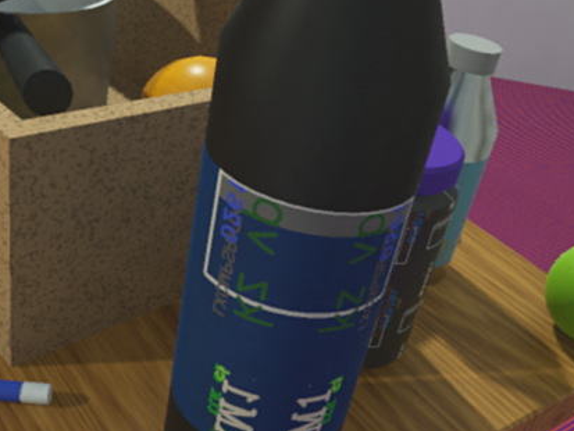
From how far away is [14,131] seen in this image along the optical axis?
0.304 m

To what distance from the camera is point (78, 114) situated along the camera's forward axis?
32.7cm

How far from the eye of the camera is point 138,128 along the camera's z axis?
0.343 meters

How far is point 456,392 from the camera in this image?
40.1cm

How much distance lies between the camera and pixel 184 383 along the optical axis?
0.964ft

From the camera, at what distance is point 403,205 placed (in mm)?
249

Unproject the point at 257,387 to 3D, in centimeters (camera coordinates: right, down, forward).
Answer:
(-1.0, 6.2, 27.2)

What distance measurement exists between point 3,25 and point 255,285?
281 millimetres

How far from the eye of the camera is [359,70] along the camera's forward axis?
0.215 m

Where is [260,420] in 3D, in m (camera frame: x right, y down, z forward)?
(-0.010, 0.076, 0.280)

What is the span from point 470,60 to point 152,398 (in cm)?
24.4

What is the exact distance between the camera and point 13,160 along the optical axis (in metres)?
0.304

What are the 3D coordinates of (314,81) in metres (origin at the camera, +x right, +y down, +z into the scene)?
(0.008, -0.037, 0.215)

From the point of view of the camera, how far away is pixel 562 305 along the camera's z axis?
44.3 centimetres
